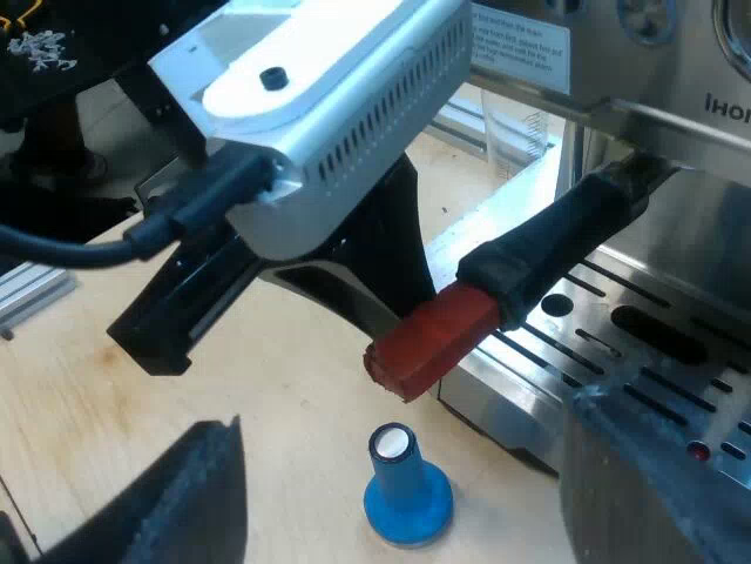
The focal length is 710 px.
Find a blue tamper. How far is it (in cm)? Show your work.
Position in the image: (407, 494)
Edge pixels: (366, 514), (431, 464)
Apparent span = √((431 - 366)² + (514 - 464)²) = 82 px
Real span ≈ 4.6 cm
Distance from the camera = focal length · real span / apparent span = 710 · 4.6 / 82 = 39.8 cm
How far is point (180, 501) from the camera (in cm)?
8.7
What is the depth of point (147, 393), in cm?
50.4
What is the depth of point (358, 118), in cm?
16.3
